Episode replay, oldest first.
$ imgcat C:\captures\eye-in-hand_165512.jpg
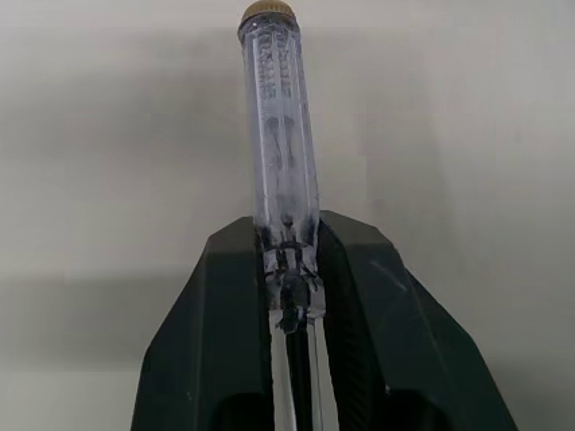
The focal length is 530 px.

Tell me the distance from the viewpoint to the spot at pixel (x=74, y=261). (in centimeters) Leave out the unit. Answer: 11.0
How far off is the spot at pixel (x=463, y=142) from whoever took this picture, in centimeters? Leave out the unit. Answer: 13.3
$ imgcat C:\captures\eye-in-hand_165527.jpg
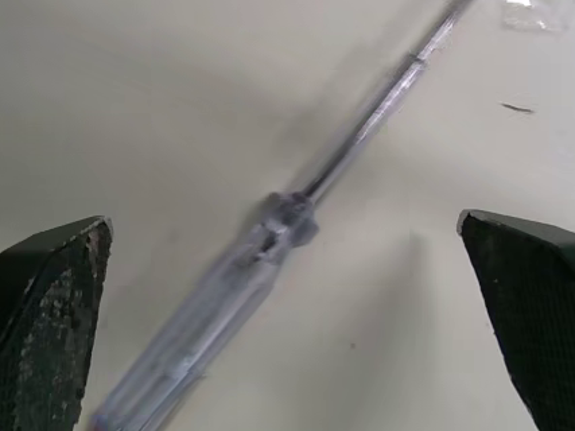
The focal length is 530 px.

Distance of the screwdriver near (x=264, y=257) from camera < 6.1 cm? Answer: No.
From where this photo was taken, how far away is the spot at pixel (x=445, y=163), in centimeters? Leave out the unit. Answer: 11.3
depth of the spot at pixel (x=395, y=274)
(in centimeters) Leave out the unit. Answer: 11.4
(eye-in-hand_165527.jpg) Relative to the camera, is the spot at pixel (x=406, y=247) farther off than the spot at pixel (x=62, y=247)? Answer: Yes.
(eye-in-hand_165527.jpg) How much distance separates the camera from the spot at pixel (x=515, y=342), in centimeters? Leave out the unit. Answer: 9.1
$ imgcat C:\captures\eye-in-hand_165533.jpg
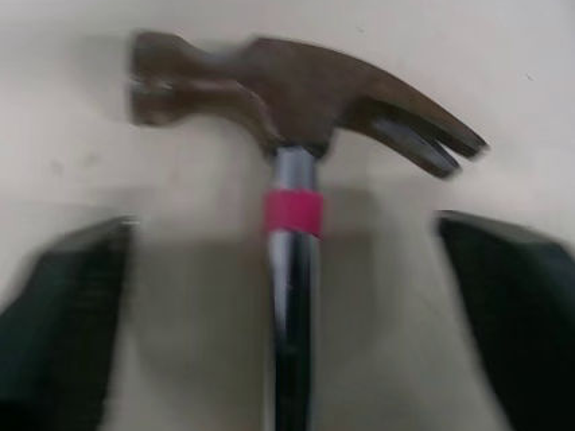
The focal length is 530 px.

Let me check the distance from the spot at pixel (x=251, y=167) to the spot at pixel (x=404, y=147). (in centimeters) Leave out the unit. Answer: 3.2
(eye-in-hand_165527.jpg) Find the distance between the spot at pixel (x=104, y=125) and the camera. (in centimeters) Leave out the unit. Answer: 10.2
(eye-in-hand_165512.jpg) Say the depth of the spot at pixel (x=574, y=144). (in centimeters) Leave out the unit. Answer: 13.7
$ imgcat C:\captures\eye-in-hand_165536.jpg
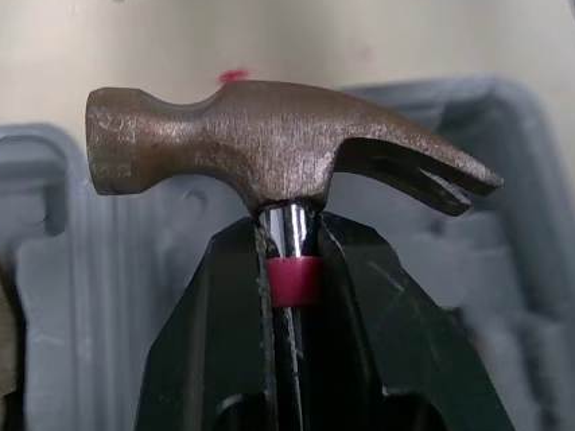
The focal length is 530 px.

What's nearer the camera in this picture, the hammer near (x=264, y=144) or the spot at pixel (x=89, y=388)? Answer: hammer near (x=264, y=144)
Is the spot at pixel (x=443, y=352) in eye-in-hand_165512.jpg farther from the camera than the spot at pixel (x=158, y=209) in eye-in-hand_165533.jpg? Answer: No.
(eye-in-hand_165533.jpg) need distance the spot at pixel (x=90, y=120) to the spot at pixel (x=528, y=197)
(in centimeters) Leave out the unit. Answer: 9.6
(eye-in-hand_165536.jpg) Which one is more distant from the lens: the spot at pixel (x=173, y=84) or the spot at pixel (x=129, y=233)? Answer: spot at pixel (x=173, y=84)
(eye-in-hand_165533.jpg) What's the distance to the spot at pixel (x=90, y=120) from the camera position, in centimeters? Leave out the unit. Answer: 10.9
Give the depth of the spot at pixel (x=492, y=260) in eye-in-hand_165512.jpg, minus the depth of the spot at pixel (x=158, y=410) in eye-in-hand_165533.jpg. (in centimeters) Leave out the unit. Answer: 2.8
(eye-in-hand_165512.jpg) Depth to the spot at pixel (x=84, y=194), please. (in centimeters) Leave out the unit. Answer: 11.6
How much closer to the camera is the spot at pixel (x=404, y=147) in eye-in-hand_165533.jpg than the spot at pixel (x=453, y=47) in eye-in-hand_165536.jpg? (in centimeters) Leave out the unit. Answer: 6.2
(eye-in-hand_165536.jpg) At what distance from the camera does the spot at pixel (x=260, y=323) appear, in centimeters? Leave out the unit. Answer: 6.9
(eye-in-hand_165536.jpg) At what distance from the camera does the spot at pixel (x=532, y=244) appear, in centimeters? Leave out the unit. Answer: 14.5
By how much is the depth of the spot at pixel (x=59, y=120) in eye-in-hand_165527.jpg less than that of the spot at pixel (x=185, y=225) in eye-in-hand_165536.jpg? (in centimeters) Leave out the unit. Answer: 4.0
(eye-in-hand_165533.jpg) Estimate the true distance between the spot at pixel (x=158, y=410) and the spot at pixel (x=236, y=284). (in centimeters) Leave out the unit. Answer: 2.7
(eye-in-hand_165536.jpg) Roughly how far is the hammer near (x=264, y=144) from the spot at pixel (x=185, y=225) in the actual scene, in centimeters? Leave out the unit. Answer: 5.6
